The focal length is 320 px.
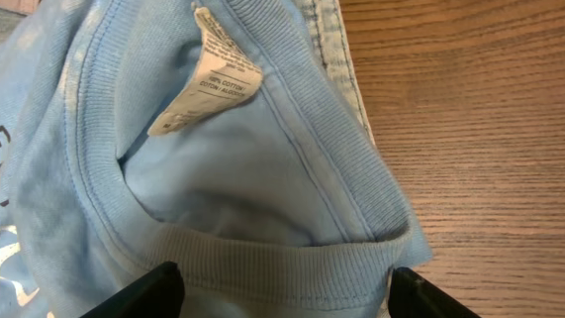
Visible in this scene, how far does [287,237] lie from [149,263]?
0.05m

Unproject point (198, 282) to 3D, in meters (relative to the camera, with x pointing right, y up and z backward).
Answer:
(-0.029, -0.042, -0.109)

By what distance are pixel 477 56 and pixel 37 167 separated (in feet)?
0.83

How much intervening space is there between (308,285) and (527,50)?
0.701 feet

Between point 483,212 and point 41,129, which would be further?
point 483,212

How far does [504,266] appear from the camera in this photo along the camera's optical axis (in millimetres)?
188

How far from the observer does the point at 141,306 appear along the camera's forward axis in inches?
2.75

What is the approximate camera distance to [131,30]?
114mm

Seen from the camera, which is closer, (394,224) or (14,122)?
(394,224)

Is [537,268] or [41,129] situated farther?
[537,268]

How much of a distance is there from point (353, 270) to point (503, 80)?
0.18 meters

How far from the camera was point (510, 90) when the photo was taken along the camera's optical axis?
0.20m

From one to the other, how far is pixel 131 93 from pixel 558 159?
0.24 metres

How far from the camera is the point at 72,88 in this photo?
0.12 meters

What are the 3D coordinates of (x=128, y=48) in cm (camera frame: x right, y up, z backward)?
(-5.4, 3.9, -11.3)

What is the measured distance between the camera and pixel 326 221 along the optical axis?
112 mm

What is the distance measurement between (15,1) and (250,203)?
0.24 metres

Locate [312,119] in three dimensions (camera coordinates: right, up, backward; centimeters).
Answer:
(1.1, 1.5, -12.4)

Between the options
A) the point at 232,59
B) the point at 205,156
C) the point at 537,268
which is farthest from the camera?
the point at 537,268

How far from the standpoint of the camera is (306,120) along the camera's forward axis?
0.408 feet

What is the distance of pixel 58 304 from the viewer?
0.12 m

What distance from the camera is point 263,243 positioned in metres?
0.11

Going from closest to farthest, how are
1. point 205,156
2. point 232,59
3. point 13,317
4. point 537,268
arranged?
point 232,59
point 205,156
point 13,317
point 537,268
